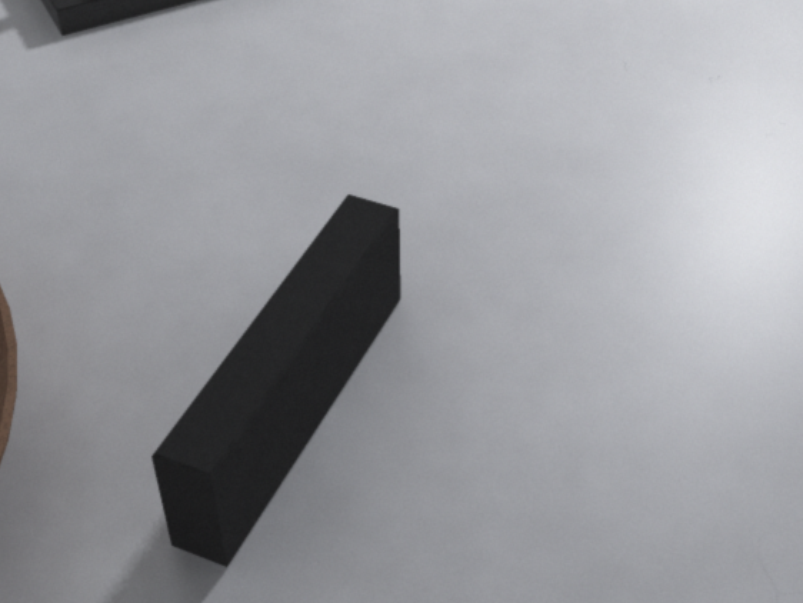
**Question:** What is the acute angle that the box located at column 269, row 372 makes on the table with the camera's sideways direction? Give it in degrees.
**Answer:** 66

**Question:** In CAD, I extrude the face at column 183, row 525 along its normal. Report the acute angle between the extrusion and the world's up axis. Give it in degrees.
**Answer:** 90

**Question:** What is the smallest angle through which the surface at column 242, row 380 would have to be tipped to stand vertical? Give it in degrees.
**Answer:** 90

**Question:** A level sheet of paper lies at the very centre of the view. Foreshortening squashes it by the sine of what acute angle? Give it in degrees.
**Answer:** 44

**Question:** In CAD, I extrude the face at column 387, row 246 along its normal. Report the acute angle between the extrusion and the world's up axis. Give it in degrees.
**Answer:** 90

